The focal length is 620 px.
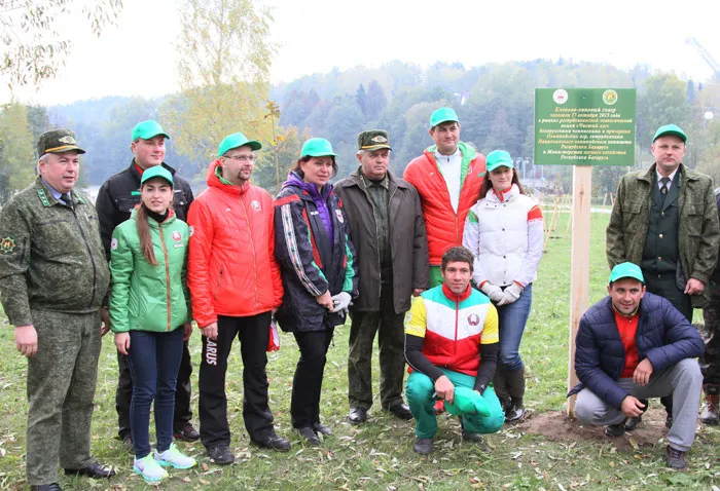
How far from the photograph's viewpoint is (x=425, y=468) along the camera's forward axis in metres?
4.45

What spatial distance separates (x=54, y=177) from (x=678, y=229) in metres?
4.47

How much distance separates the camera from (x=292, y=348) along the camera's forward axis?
8.20 meters

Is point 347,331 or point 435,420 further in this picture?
point 347,331

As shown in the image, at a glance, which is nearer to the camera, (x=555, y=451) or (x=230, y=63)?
(x=555, y=451)

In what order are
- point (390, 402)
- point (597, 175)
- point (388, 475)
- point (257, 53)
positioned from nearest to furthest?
point (388, 475), point (390, 402), point (257, 53), point (597, 175)

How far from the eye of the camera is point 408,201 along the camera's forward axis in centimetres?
517

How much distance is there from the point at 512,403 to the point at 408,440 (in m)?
1.01

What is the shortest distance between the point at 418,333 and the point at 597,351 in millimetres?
1338

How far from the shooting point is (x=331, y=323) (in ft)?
15.8

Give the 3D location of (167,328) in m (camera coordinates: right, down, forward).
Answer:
(-1.30, 0.56, 4.18)

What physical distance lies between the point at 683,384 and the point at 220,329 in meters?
3.32

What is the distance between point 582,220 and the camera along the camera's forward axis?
519 cm

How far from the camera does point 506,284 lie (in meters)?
5.00

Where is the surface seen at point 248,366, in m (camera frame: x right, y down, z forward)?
(-0.85, 0.92, 4.71)

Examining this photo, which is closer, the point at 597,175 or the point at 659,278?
the point at 659,278

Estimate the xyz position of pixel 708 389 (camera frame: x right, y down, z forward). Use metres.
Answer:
(2.95, 1.22, 5.26)

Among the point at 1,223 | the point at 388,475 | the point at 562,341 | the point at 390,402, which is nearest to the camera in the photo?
the point at 1,223

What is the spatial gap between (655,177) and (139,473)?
14.7 feet

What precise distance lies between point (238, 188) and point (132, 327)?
119 centimetres

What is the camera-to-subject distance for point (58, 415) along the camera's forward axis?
154 inches

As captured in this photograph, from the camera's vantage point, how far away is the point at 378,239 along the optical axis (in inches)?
201

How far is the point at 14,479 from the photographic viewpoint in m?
4.23
